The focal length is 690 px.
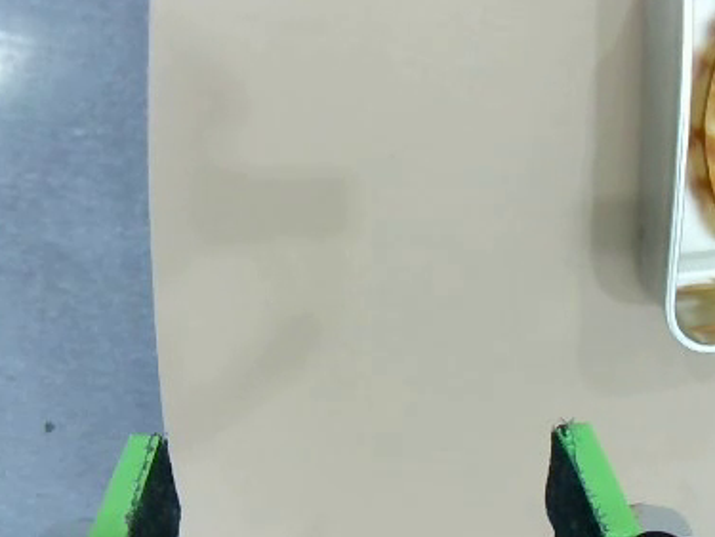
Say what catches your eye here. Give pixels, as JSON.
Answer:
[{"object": "tin", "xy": [687, 292]}]

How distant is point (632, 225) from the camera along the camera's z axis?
0.33m

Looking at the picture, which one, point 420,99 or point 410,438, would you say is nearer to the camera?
point 420,99

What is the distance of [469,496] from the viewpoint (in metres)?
0.39

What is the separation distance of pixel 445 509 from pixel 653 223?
0.20m

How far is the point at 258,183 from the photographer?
31.1cm

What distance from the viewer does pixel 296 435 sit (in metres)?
0.36

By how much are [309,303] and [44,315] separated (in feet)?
3.60

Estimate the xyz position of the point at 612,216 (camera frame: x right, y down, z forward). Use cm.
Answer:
(12.6, -2.6, 32.6)

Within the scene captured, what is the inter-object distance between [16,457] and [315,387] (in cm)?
131.6

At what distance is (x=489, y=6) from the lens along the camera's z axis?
0.941 feet

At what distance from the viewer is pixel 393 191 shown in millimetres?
316

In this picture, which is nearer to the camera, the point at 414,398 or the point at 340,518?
the point at 414,398

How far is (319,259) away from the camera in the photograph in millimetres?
326

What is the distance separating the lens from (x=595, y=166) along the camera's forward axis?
1.037 ft

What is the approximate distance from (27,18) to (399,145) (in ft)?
3.39

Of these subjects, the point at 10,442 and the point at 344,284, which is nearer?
the point at 344,284

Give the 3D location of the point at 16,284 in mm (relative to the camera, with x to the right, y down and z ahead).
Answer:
(-661, 32, 1232)
